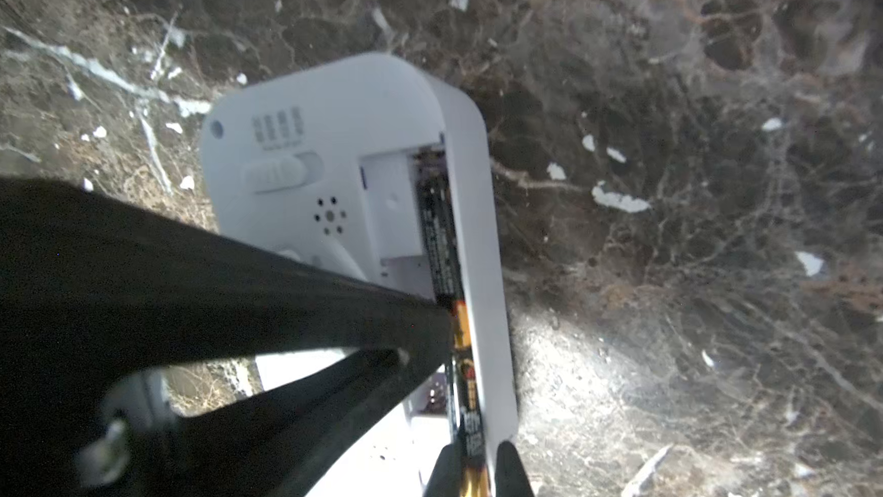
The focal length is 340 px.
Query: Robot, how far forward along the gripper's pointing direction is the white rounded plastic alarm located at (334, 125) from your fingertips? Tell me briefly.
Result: Estimated 24 millimeters.
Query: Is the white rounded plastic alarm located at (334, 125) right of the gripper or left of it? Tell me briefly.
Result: Left, as far as I can tell.
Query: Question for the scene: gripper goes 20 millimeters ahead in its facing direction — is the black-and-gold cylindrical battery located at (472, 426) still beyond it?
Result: No
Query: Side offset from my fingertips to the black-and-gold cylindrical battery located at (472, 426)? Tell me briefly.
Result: About 1 millimeter to the left, I think.
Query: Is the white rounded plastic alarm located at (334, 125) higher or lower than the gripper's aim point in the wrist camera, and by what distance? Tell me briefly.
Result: 79 millimeters up in the tool frame.
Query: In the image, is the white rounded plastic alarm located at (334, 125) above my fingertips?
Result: Yes.
